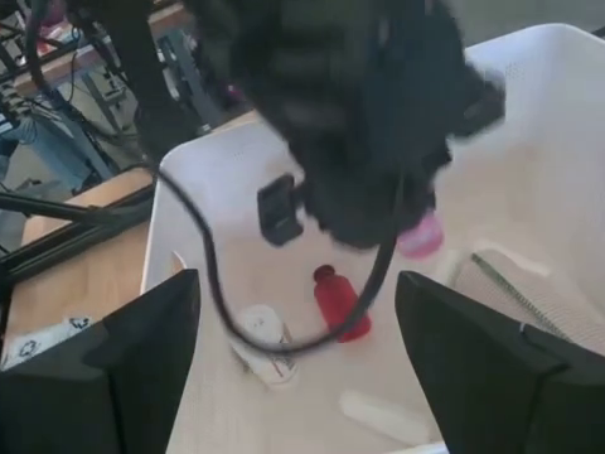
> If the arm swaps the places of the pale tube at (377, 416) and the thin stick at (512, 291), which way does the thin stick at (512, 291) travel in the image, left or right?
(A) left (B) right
(A)
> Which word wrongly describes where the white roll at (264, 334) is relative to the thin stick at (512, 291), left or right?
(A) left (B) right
(B)
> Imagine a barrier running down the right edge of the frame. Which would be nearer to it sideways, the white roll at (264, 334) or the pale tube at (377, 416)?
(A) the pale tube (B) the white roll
(A)
